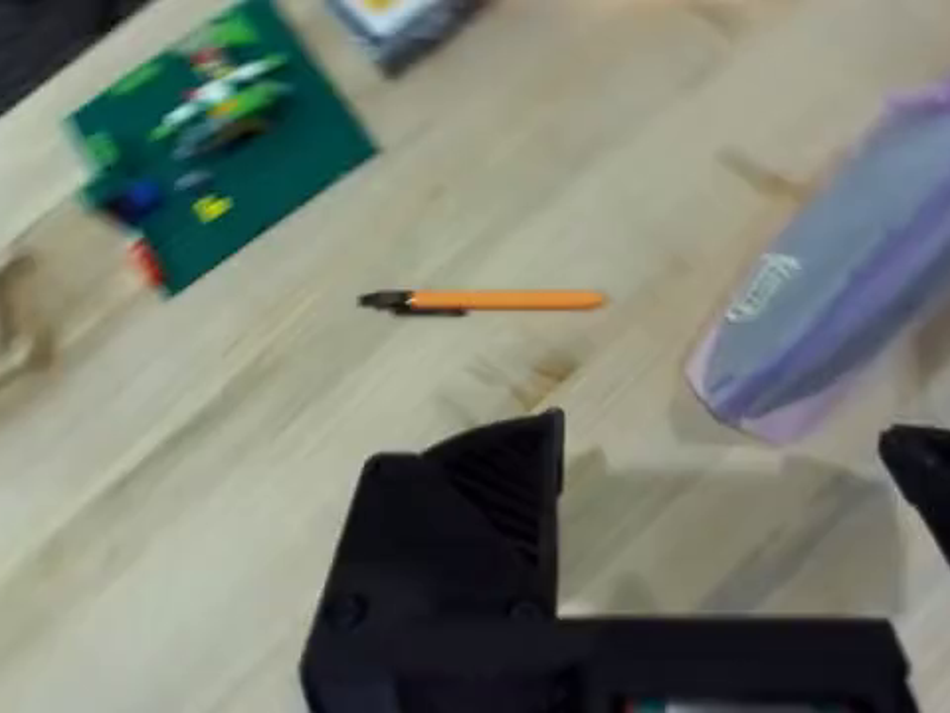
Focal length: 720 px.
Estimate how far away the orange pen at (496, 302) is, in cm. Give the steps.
Real size ≈ 14.4 cm
Edges: (361, 304), (604, 301)
Size in pixels = √((604 − 361)² + (304 − 301)²) = 243 px
Depth = focal length × real size ÷ size in pixels = 720 × 14.4 ÷ 243 = 42.7 cm
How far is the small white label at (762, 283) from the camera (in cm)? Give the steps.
Real size ≈ 4.1 cm
Edges: (727, 320), (789, 255)
Size in pixels = √((789 − 727)² + (320 − 255)²) = 90 px
Depth = focal length × real size ÷ size in pixels = 720 × 4.1 ÷ 90 = 32.8 cm
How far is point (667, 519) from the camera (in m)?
0.387
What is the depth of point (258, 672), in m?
0.397
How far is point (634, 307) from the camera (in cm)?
41.0
